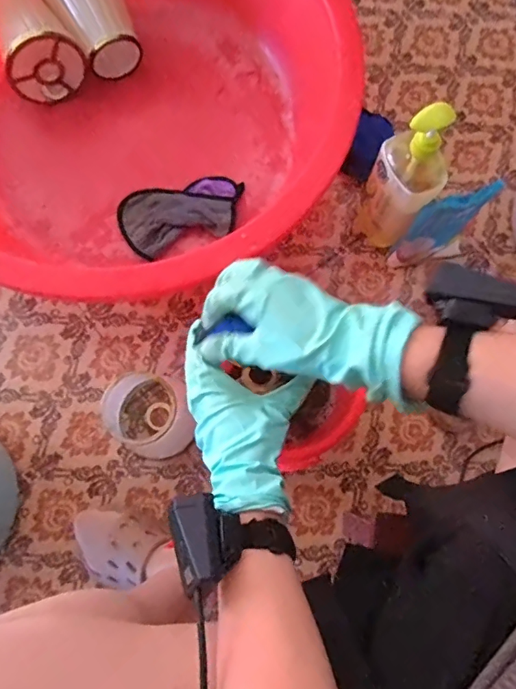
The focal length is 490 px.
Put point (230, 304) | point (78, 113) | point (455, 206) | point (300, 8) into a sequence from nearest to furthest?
point (230, 304), point (455, 206), point (300, 8), point (78, 113)

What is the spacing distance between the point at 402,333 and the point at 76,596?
353mm

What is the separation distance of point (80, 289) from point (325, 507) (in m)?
0.467

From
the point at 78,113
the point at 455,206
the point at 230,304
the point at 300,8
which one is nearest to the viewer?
the point at 230,304

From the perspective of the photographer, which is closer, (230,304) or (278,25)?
(230,304)

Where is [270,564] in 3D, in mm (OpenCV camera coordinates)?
(10, 160, 349)

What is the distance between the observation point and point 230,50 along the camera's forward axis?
93.4 centimetres

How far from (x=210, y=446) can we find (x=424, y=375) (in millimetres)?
201

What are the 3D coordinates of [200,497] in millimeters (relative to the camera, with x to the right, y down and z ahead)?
(-43, 118, 371)

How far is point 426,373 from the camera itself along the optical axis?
348 millimetres

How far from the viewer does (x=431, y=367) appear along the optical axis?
34.7 centimetres

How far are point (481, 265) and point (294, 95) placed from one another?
44.3 centimetres

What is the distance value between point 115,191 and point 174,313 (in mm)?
246

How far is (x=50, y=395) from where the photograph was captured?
778mm

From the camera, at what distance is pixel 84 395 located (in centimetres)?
77.5

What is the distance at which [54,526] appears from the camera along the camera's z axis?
730mm

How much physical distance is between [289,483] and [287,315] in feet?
1.382

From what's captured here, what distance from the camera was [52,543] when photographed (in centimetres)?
72.5

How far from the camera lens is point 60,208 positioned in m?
0.851

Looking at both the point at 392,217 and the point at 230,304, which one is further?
the point at 392,217

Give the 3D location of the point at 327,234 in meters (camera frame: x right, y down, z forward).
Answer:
(0.121, -0.188, 0.849)

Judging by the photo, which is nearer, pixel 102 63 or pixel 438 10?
pixel 102 63

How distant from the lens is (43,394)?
778mm
